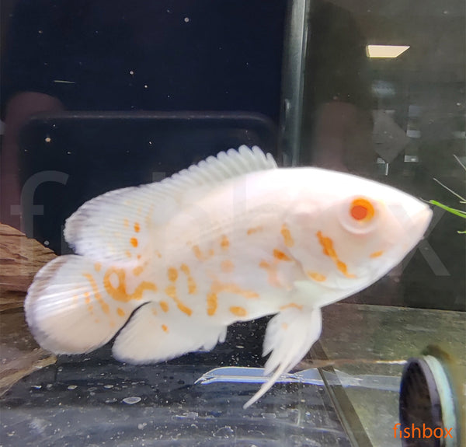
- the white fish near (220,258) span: 0.145 metres.
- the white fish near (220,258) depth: 0.216 metres.
